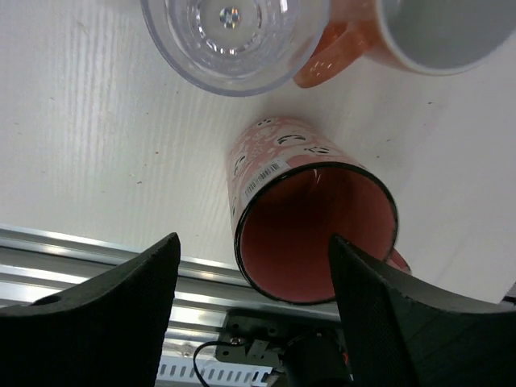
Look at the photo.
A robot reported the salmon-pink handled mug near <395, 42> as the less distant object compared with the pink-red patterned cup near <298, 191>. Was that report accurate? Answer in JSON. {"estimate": "yes"}
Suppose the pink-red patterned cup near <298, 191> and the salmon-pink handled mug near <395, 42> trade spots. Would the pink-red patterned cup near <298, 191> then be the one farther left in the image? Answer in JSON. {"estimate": "no"}
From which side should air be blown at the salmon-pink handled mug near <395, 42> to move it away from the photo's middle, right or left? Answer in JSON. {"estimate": "left"}
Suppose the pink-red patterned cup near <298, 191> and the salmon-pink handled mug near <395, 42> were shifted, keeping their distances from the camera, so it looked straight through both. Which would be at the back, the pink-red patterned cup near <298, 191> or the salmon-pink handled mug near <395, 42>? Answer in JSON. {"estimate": "the pink-red patterned cup"}
